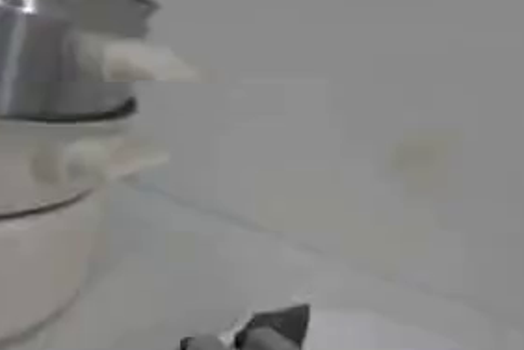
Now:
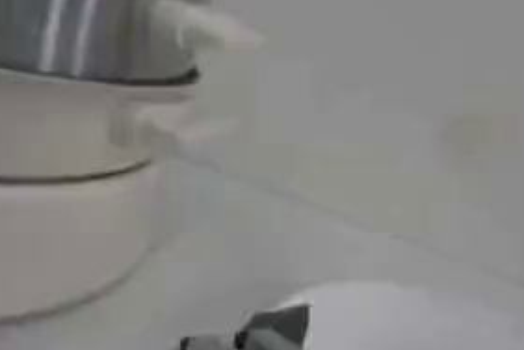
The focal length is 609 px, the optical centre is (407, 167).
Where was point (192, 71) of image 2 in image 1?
[128, 104]
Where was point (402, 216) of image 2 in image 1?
[355, 241]
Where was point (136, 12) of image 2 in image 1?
[64, 49]
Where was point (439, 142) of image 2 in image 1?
[391, 167]
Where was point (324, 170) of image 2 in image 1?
[277, 195]
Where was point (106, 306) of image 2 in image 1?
[40, 343]
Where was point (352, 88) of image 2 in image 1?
[304, 114]
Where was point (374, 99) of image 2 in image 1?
[326, 125]
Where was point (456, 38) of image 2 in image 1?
[406, 64]
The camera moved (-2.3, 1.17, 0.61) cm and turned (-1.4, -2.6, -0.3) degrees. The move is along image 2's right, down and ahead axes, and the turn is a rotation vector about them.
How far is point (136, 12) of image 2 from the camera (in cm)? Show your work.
In image 1: (64, 49)
Lens distortion: small
Without the rotation = (64, 49) rotated by (1.4, 2.6, 0.3) degrees = (99, 35)
Shift in x = 99 - 136 = -37 px
Pixels from centre = 99 - 407 = -308 px
Depth = (focal length * move right - pixels from centre * move ahead) / shift = (609 * (-2.3) - (-308) * 0.61) / (-37) = (-1400.7 - (-187.88)) / (-37) = -1212.82 / (-37) = 32.8 cm
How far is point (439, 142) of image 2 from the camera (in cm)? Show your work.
In image 1: (391, 167)
Lens distortion: small
Without the rotation = (391, 167) rotated by (1.4, 2.6, 0.3) degrees = (419, 152)
Shift in x = 419 - 439 = -20 px
Pixels from centre = 419 - 407 = 12 px
Depth = (focal length * move right - pixels from centre * move ahead) / shift = (609 * (-2.3) - 12 * 0.61) / (-20) = (-1400.7 - 7.32) / (-20) = -1408.02 / (-20) = 70.4 cm
